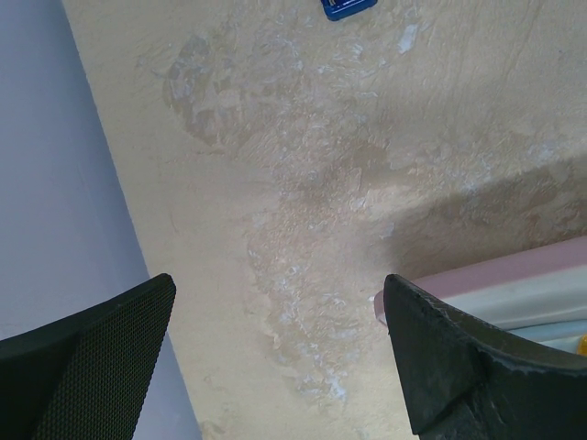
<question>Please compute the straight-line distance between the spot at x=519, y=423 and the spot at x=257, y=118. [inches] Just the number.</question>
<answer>9.0</answer>
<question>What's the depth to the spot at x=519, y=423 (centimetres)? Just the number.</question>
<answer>6.1</answer>
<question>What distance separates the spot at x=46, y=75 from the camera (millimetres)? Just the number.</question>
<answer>287</answer>
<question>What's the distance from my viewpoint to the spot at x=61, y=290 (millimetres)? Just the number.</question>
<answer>273</answer>
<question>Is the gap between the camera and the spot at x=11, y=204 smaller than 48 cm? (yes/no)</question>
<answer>Yes</answer>
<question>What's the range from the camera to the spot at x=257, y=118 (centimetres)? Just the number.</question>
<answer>25.1</answer>
